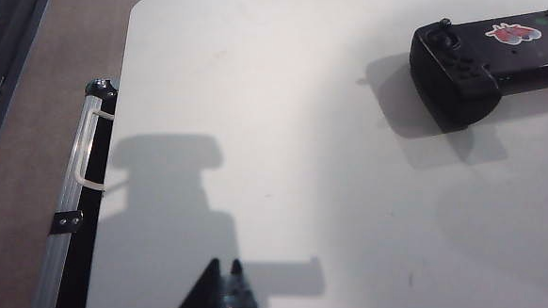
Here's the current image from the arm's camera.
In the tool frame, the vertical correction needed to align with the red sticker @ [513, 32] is 6.2cm down.
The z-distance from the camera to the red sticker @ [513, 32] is 41.9cm.
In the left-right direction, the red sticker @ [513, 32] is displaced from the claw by 24.8cm right.
